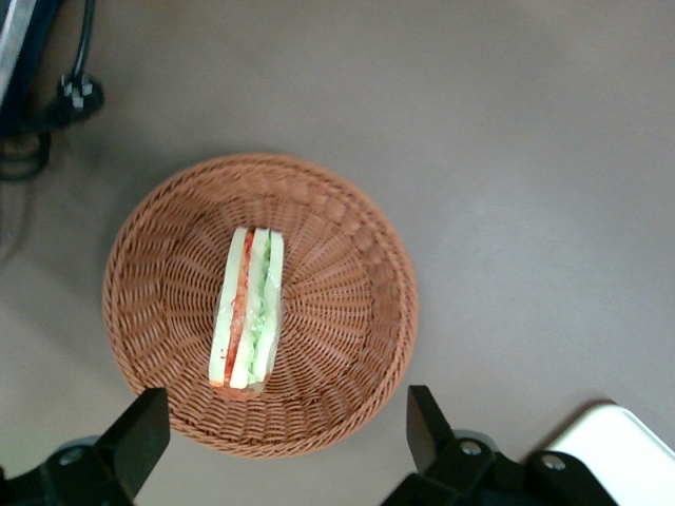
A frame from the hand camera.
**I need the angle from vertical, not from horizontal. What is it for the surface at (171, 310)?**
86 deg.

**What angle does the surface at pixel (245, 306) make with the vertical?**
42 deg.

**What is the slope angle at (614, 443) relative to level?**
1 deg.

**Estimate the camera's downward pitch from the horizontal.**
82 deg.

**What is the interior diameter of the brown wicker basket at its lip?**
10.7 inches.

